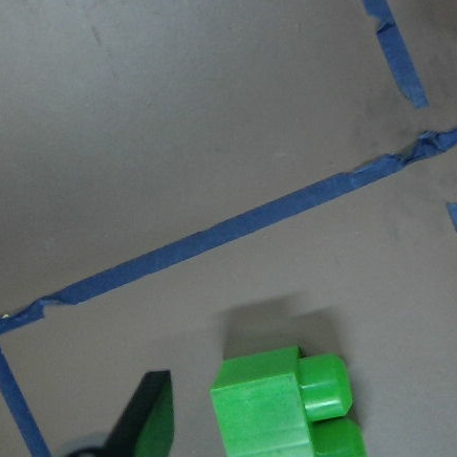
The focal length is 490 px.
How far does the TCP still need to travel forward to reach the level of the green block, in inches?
1.6
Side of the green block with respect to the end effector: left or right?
left
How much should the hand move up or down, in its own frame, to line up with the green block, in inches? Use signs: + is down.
1.2
